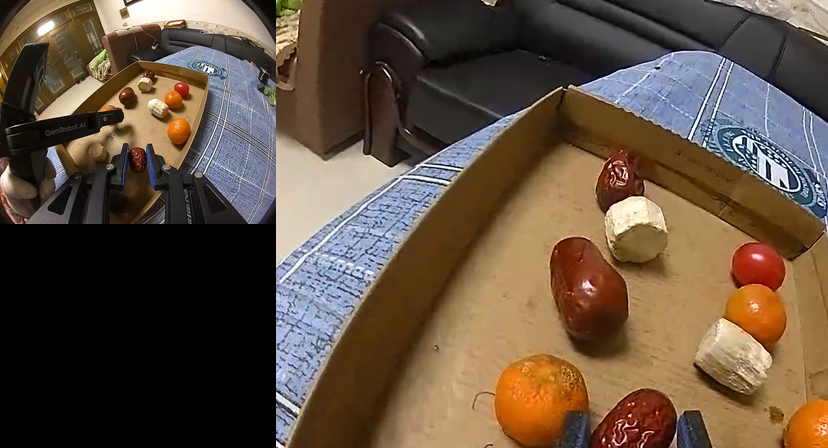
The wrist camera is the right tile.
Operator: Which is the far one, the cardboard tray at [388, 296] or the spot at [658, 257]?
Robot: The spot at [658, 257], by depth.
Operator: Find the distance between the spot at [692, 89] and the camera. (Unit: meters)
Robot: Around 0.443 m.
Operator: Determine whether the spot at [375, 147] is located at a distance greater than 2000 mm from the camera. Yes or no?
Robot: no
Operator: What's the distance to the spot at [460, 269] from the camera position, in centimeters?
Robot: I'd say 17.5 cm.
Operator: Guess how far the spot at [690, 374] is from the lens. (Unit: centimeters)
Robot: It's about 16.1 cm away.
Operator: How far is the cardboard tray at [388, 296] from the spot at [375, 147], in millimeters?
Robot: Somewhere around 1455 mm.
